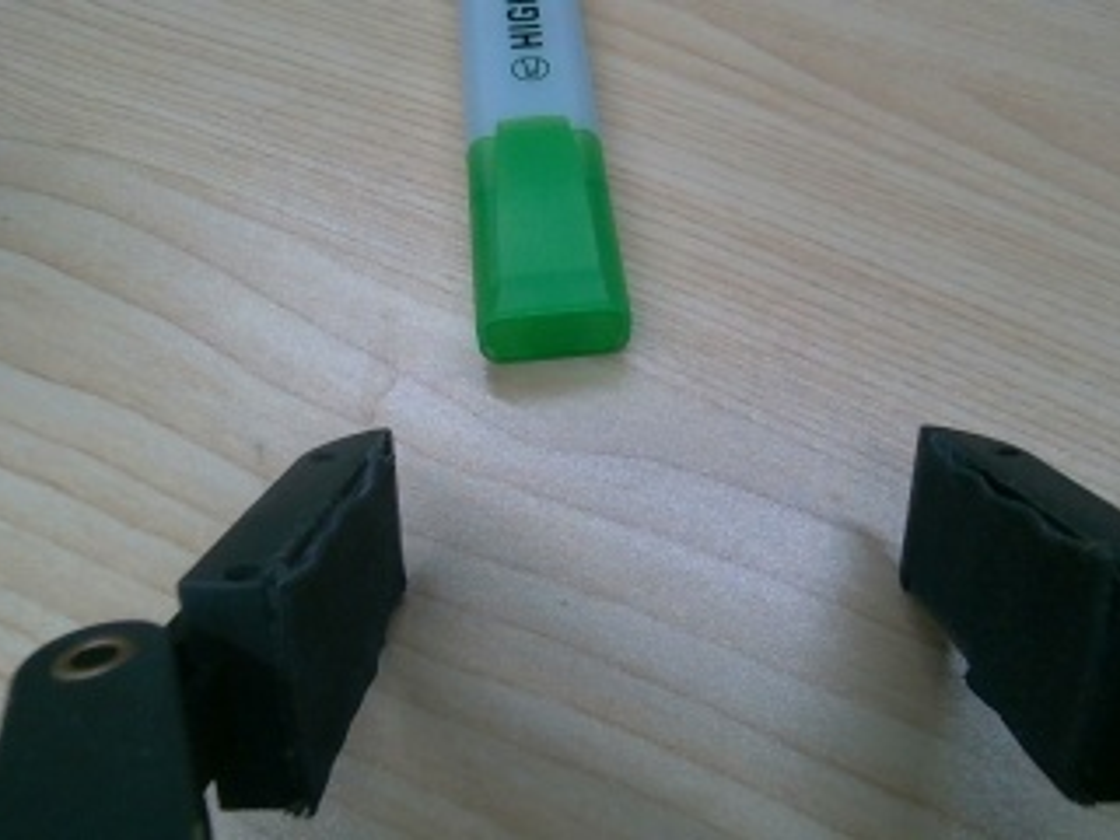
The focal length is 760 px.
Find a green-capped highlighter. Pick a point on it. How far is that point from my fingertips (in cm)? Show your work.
Where the fingertips would meet: at (646, 463), depth ≈ 11.2 cm
Green-capped highlighter: at (544, 211), depth ≈ 12.3 cm
Forward = object depth − fingertip depth = 12.3 − 11.2 = 1.1 cm
Right of the fingertips ≈ -1.6 cm
Down from the fingertips ≈ -4.0 cm
Straight-line distance = √(forward² + right² + down²) = √(1.1² + (-1.6)² + (-4.0)²) = 4.4 cm
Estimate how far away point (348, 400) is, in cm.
12.3
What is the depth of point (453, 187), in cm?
14.6
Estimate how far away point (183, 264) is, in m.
0.14
